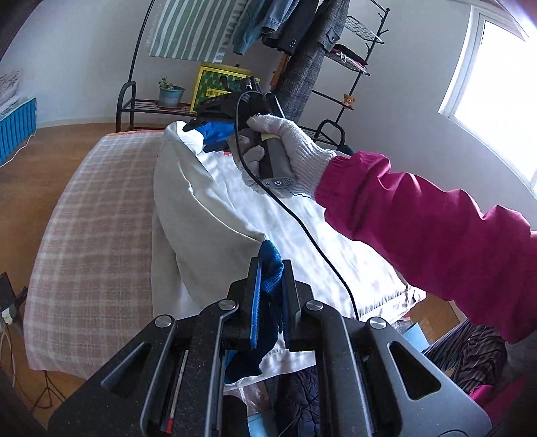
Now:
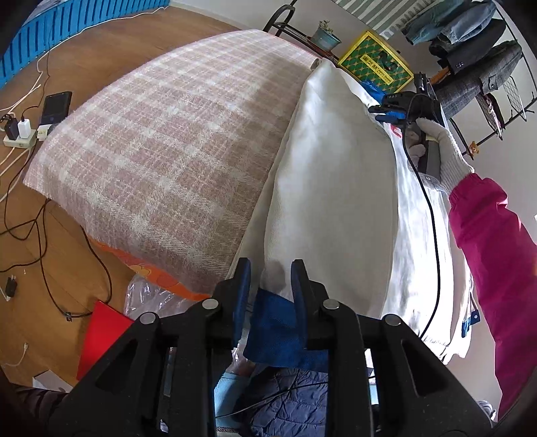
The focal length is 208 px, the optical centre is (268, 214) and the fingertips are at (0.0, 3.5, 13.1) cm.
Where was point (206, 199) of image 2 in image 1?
[126, 300]
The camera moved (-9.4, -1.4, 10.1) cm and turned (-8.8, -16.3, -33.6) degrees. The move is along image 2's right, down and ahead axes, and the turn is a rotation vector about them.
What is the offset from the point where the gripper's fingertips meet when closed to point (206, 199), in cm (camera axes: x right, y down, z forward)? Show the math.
Same point in image 1: (126, 300)
Lens distortion: too large to triangulate
Estimated depth ≈ 16.3 cm
Right of the camera = (x - centre x) · depth / focal length = (206 - 268) · 16.3 / 208 = -4.9 cm
Down from the camera = (y - centre y) · depth / focal length = (199 - 214) · 16.3 / 208 = -1.2 cm
From the fingertips = (right, down, depth) - fingertips = (-4.9, -1.2, 16.3) - (0.0, 3.5, 13.1) = (-4.9, -4.7, 3.2) cm
Between the fingers? no
